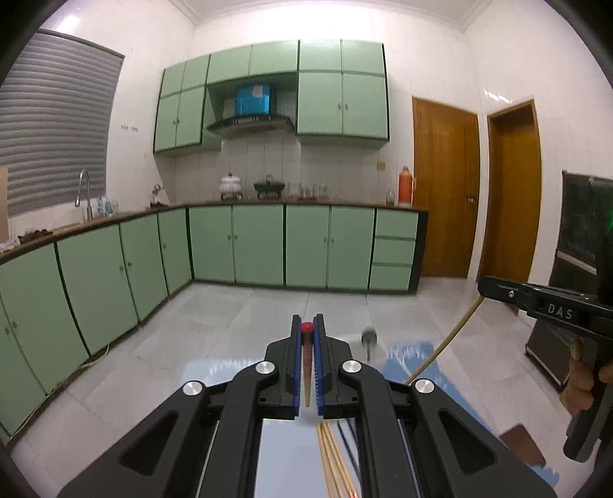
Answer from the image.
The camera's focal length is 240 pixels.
Compare the depth of point column 182, row 210 and point column 241, row 351. Which is farther?
point column 182, row 210

Relative to the camera, is point column 382, row 147 nearer than point column 451, row 323? True or false?
false

How much distance separates the camera from point column 487, row 388, in m? Roughly is fine.
0.8 m

What's the distance to point column 104, row 244 from the camera position, in m? Roughly is fine.
1.0 m

